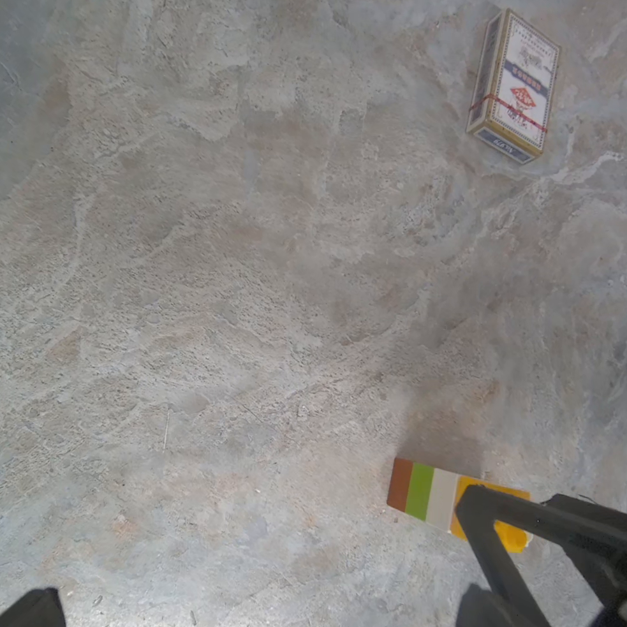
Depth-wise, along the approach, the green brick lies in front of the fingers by 0.140 m.
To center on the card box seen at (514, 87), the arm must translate right.
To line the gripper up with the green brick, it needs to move 0.099 m to the right.
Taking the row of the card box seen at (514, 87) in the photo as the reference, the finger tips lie below it.
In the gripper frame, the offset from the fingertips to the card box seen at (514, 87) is 0.183 m to the right, 0.115 m up and 0.295 m forward.
